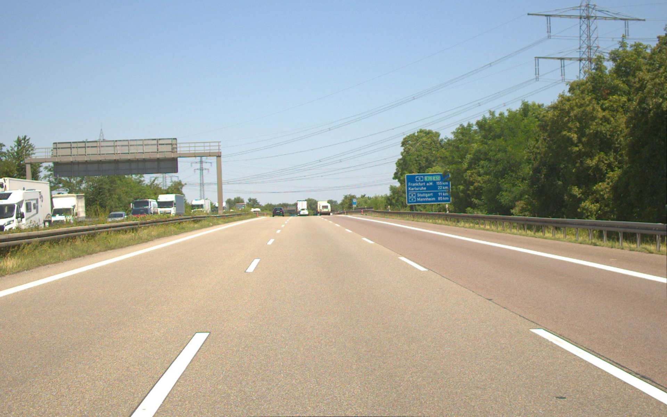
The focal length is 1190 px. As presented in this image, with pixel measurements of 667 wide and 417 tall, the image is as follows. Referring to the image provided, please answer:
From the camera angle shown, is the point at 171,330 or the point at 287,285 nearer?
the point at 171,330

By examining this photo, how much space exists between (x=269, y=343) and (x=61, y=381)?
3079mm

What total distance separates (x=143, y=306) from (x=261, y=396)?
329 inches

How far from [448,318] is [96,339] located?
15.0ft

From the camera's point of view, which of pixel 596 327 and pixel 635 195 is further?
pixel 635 195

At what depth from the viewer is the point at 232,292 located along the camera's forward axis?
19719 mm

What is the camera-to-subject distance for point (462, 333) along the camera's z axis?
13452 mm

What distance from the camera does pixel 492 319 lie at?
1507 centimetres

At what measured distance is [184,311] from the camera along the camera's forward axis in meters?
16.5

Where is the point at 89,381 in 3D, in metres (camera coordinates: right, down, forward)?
(-2.05, 1.49, 10.08)

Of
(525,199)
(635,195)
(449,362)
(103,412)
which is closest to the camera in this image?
(103,412)

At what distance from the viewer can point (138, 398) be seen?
358 inches

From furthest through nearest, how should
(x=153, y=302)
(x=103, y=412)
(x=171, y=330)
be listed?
(x=153, y=302), (x=171, y=330), (x=103, y=412)

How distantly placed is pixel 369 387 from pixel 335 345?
108 inches

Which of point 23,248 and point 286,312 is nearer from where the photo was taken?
point 286,312

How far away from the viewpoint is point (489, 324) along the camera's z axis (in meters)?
14.5

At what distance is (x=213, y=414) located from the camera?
28.1ft

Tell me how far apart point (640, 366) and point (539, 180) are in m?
56.6

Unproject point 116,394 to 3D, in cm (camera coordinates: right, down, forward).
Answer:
(-169, 148, 935)

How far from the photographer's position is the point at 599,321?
14.7 meters

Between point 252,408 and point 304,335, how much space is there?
4813 millimetres

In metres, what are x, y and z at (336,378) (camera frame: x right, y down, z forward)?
(0.04, 1.47, 10.11)

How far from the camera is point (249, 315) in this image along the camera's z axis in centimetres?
1593
